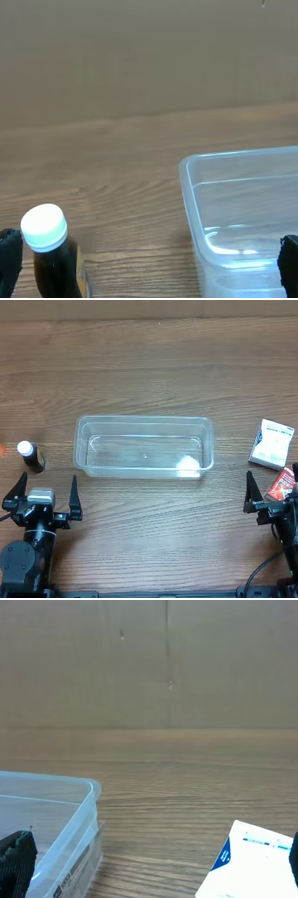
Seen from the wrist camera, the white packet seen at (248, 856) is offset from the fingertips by 3.4 inches right.
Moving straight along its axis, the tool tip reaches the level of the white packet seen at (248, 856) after 4.8 inches.
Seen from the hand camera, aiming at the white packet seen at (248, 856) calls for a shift down.
